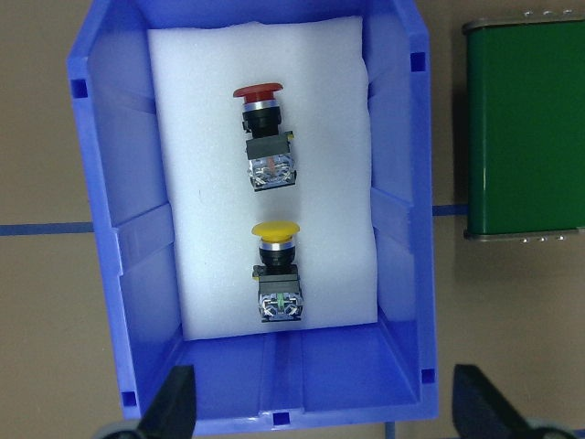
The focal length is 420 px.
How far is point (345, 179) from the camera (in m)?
0.35
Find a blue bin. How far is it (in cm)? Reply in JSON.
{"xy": [364, 372], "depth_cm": 30.6}
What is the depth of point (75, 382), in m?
0.41
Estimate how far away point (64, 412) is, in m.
0.41
